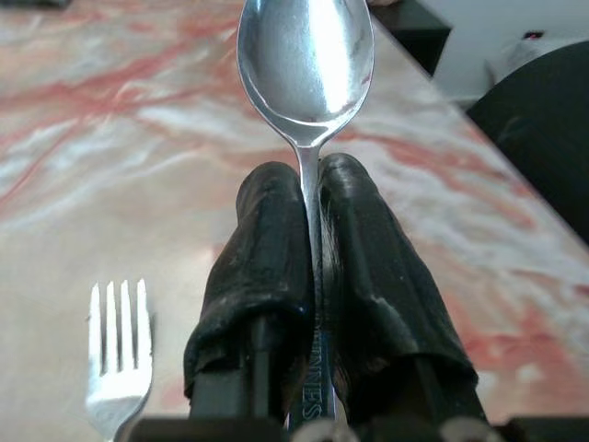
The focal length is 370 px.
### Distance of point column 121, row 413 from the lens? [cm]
~13.8 cm

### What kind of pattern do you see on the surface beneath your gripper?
It has a marble-like pattern with reddish streaks over white and beige.

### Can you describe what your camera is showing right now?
My black gripper fingers are holding a shiny metal utensil upright above a marbled surface, with a fork lying to the left and dark objects in the background.

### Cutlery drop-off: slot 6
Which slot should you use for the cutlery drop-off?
Slot 6

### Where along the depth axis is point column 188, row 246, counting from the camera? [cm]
~19.4 cm

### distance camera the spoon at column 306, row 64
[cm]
~10.7 cm

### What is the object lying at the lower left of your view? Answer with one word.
Fork

